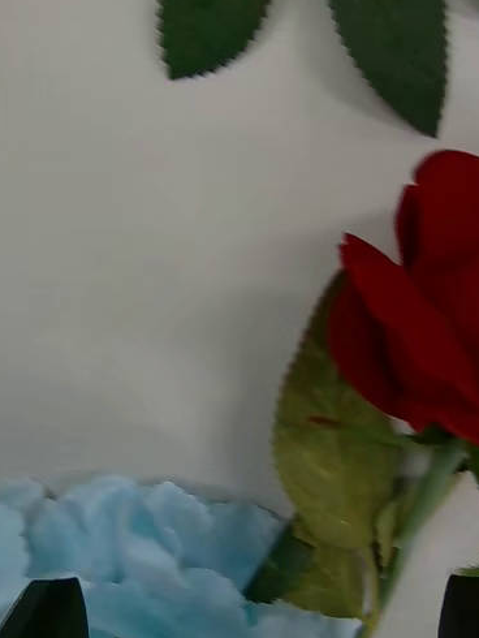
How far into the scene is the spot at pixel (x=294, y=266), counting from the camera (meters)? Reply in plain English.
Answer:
The spot at pixel (x=294, y=266) lies at roughly 0.158 m from the camera.
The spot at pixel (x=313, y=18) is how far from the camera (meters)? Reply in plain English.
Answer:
Measured from the camera, the spot at pixel (x=313, y=18) is 0.149 m away.
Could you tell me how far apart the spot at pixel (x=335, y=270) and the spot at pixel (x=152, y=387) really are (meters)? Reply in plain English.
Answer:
The segment joining the spot at pixel (x=335, y=270) and the spot at pixel (x=152, y=387) has a length of 0.070 m.
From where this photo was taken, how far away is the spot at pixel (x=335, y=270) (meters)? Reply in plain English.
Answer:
The distance from the camera to the spot at pixel (x=335, y=270) comes out to 0.156 m.
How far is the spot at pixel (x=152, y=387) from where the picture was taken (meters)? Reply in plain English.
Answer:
The spot at pixel (x=152, y=387) has a depth from the camera of 0.168 m.
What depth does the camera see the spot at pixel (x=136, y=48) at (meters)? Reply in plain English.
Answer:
The photo places the spot at pixel (x=136, y=48) at a depth of 0.157 m.
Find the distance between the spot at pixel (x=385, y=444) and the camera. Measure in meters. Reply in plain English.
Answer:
The spot at pixel (x=385, y=444) is at a depth of 0.147 m.
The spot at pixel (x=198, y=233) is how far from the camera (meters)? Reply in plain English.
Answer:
The depth of the spot at pixel (x=198, y=233) is 0.161 m.
